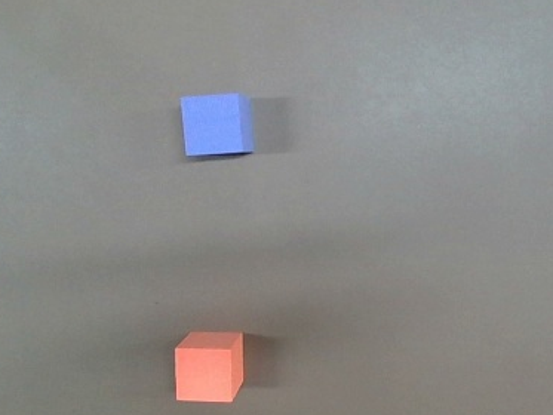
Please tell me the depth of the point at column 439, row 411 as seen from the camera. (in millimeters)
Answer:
651
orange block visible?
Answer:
yes
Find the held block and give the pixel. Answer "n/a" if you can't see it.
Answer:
n/a
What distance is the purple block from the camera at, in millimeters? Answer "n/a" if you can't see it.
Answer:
594
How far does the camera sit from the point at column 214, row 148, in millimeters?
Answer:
596
